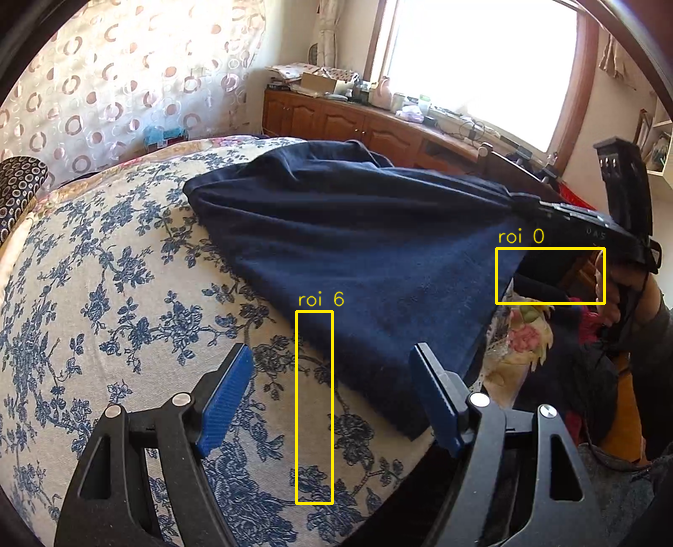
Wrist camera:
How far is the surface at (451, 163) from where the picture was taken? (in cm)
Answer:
101.3
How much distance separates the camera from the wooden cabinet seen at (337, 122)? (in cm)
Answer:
133.6
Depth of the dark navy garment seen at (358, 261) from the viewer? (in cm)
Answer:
18.7
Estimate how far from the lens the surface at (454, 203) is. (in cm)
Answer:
20.7
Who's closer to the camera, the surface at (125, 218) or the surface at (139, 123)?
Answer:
surface at (125, 218)
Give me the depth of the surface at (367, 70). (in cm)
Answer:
135.2
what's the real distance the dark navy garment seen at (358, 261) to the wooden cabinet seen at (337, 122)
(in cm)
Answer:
148.3
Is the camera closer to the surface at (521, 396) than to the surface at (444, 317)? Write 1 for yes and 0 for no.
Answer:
0
